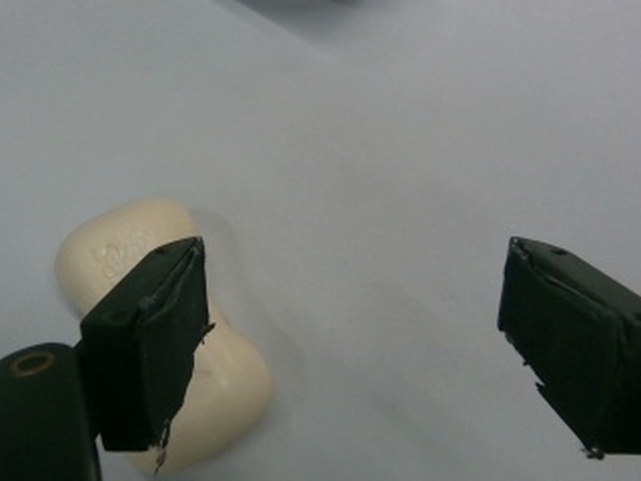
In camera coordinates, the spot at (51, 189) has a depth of 0.187 m.
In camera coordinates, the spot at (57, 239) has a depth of 0.179 m.
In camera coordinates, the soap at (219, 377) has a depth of 0.135 m.
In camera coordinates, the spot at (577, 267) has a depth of 0.082 m.
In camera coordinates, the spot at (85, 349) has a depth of 0.065 m.
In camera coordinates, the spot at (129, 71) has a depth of 0.213 m.
